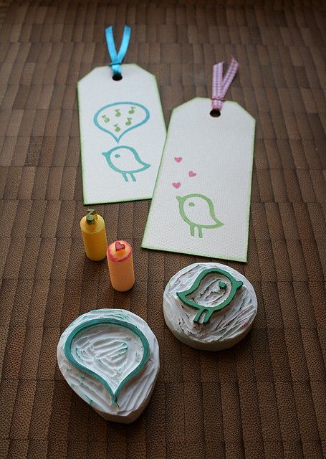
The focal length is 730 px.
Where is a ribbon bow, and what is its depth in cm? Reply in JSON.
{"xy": [221, 84], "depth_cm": 40.4}
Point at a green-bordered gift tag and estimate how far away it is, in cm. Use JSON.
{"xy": [205, 178], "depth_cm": 35.9}
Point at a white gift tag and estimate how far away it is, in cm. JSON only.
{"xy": [120, 134], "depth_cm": 37.9}
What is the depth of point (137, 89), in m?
0.402
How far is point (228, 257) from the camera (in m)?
0.331
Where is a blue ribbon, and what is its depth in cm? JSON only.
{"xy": [113, 49], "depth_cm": 42.1}
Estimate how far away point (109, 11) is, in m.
0.452
